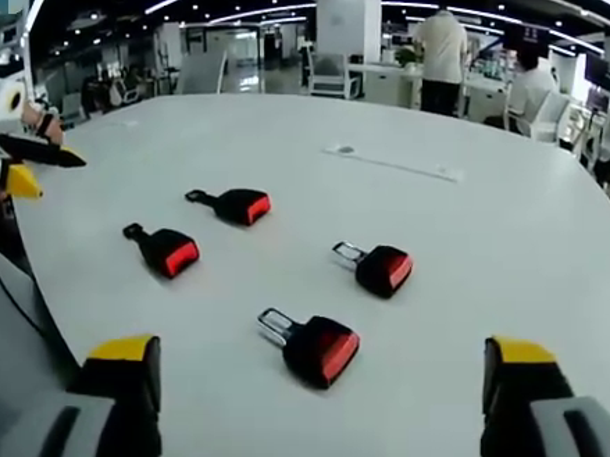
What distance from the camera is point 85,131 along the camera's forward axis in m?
1.050

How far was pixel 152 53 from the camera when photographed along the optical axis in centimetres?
505.0

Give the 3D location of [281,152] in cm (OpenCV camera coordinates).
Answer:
(-5.1, -16.4, 61.7)

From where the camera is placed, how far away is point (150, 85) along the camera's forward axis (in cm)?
459.0

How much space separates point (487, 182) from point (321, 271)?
0.407 m

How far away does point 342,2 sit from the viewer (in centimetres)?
417.1

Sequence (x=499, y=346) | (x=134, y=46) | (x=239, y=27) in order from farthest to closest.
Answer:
(x=239, y=27) > (x=134, y=46) > (x=499, y=346)

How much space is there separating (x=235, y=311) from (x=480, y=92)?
3151 millimetres

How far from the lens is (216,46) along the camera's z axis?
18.223ft

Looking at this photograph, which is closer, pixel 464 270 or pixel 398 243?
pixel 464 270

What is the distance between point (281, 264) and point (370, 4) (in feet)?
18.761

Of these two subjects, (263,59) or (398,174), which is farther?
(263,59)

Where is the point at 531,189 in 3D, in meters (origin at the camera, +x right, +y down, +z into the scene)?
(0.467, -0.074, 0.471)

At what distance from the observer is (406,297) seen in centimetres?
27.8

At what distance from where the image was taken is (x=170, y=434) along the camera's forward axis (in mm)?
163

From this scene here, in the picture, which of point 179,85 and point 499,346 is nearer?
point 499,346

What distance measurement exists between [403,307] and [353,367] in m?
0.083

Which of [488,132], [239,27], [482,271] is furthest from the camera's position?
[239,27]

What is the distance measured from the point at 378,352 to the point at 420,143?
23.05 inches

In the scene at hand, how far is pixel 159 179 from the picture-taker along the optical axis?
1.720ft

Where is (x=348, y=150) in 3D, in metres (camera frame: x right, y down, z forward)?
(0.094, -0.170, 0.623)

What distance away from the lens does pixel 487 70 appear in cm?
381.0

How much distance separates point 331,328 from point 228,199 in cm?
24.6
